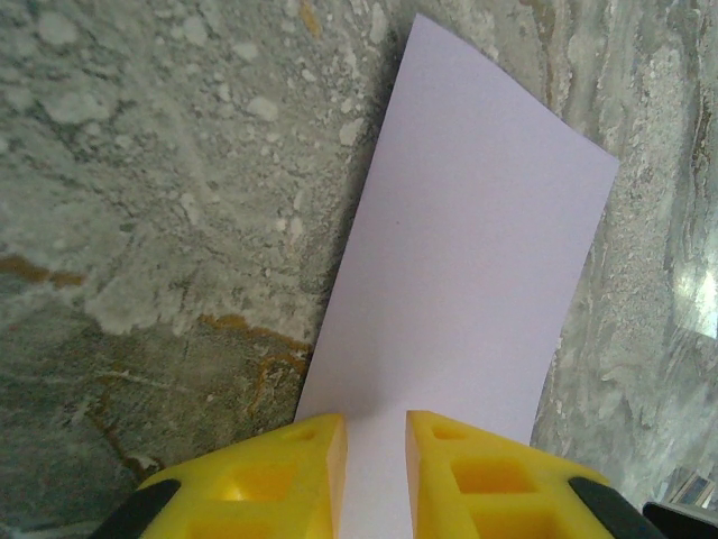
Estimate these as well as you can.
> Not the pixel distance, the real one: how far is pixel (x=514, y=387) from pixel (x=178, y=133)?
11.7 cm.
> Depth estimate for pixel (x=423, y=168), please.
8.4 cm.
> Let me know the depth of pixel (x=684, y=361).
26.8 cm.
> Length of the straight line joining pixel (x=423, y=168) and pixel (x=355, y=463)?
6.5 cm.
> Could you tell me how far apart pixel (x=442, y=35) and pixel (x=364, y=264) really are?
4.3 cm.
